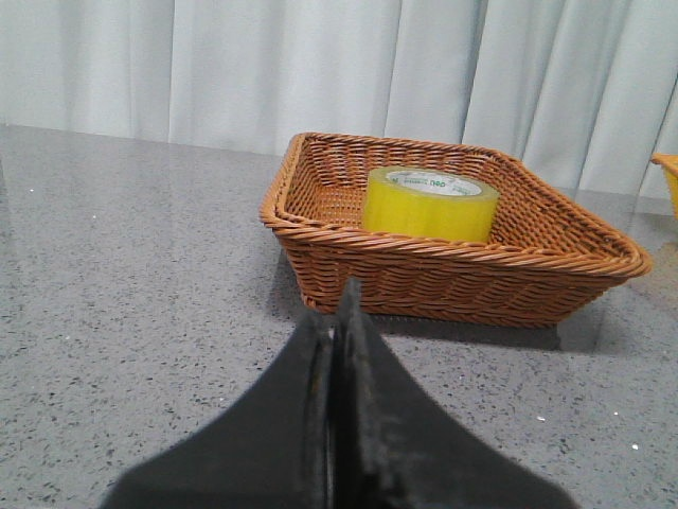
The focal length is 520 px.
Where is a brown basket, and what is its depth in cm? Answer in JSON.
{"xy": [445, 276], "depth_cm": 31.0}
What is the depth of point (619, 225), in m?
0.627
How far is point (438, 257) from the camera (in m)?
0.294
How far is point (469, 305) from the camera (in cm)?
33.2
